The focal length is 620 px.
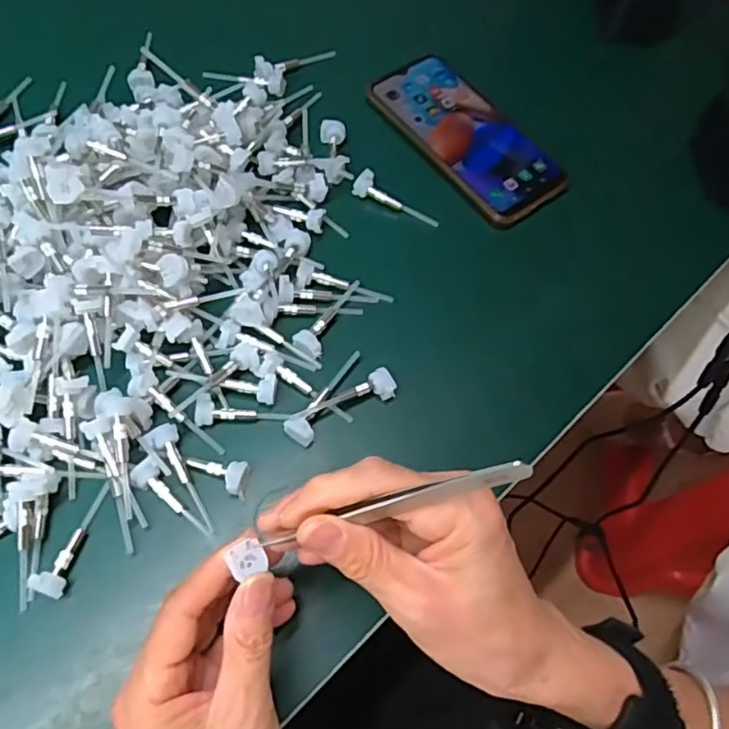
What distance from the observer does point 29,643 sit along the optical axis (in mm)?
319

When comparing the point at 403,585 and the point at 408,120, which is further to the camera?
the point at 408,120

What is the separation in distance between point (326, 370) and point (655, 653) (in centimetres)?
82.9

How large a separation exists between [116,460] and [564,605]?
3.098 ft

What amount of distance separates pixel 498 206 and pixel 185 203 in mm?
217

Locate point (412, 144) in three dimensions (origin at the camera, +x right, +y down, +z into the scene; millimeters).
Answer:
(36, -166, 464)

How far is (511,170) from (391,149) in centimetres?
9.0

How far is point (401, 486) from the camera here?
23.9cm

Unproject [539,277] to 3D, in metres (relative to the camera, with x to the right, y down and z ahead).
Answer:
(0.122, -0.061, 0.428)

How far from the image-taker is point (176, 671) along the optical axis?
258 mm

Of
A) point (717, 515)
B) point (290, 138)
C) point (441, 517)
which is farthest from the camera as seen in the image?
point (717, 515)

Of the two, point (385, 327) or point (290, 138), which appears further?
point (290, 138)

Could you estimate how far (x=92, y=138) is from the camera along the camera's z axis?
38.5cm

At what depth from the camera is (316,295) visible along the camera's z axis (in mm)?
408

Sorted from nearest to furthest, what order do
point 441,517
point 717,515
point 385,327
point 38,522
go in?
point 441,517 → point 38,522 → point 385,327 → point 717,515

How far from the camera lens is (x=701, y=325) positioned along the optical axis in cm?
59.6

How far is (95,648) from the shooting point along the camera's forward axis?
322 millimetres

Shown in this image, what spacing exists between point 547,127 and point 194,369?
1.703ft

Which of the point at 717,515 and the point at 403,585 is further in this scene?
the point at 717,515

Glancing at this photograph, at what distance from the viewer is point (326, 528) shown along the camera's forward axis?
0.243 meters

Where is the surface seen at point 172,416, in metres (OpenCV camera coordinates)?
(-0.111, 0.030, 0.356)

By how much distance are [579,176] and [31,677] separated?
655 mm

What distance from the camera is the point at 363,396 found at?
0.380 meters
